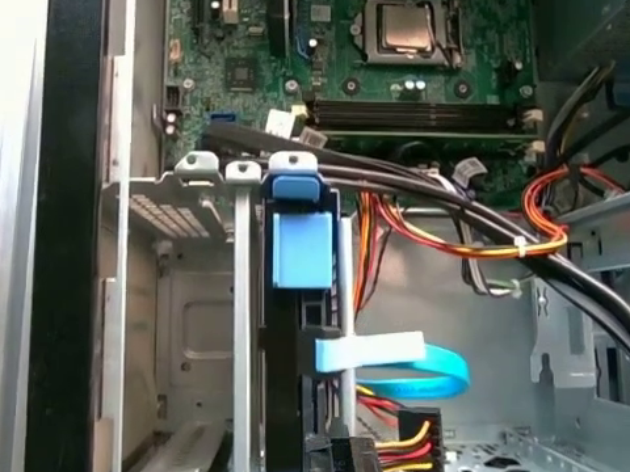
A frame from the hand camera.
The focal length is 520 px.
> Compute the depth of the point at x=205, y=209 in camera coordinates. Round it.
The camera is 25 centimetres from the point at x=205, y=209.
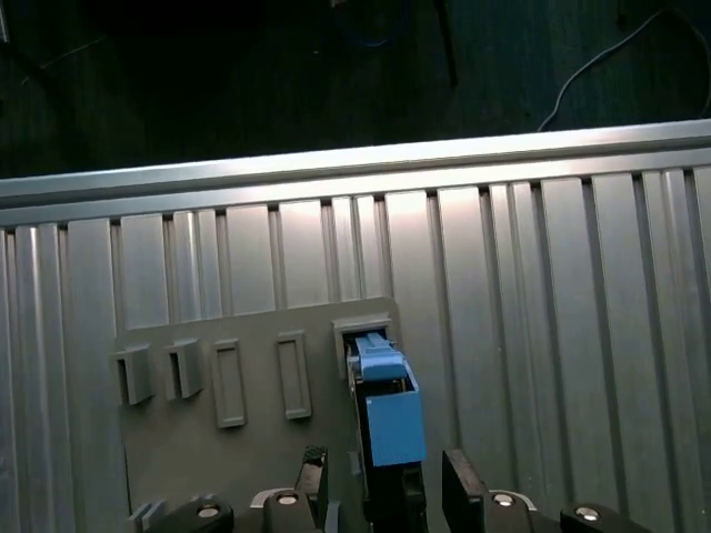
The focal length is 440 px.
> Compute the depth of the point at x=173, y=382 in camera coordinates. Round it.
The camera is 29 centimetres from the point at x=173, y=382.
